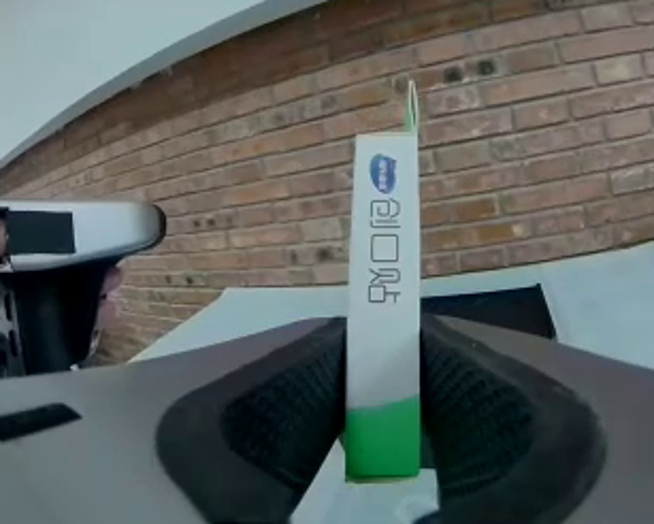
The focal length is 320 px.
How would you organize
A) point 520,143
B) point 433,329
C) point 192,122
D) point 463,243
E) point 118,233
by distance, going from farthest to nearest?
point 192,122 > point 463,243 > point 520,143 > point 118,233 > point 433,329

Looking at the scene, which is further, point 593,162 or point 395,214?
point 593,162

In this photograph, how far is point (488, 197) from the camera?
0.60 m

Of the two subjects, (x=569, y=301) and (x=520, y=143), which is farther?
(x=520, y=143)

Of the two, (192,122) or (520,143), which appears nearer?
(520,143)

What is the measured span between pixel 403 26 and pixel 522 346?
677mm

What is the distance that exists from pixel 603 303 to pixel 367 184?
55.5 cm

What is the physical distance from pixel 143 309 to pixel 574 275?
1.39 m

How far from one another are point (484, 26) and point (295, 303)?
29.31 inches

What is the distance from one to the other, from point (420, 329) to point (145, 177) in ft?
3.65

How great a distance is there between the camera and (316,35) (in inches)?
23.79

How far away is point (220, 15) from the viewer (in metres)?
0.54

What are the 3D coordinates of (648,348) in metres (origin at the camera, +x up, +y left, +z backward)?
(-0.152, -0.413, -0.318)

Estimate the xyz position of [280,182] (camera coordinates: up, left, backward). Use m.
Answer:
(0.191, 0.119, -0.785)

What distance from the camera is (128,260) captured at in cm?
118.2

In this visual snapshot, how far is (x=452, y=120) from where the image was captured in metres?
0.57

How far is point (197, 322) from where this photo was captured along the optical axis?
2.677ft

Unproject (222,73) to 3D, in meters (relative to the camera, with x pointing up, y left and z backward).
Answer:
(0.465, 0.291, -0.736)

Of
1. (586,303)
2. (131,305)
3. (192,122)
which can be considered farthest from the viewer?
(131,305)

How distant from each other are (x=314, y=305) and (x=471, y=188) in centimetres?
43.5

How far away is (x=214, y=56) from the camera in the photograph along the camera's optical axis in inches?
28.62

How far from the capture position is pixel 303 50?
2.066ft

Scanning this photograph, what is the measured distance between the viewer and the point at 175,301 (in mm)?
1131
